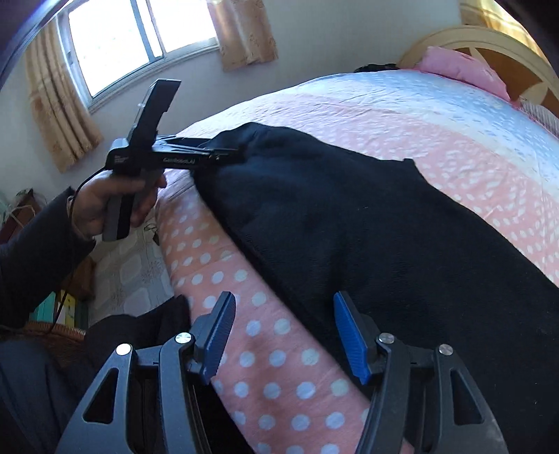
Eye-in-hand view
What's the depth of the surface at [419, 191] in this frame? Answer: 0.149 meters
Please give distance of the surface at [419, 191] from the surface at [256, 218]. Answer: 0.139 meters
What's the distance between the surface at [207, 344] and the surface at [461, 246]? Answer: 0.166 meters
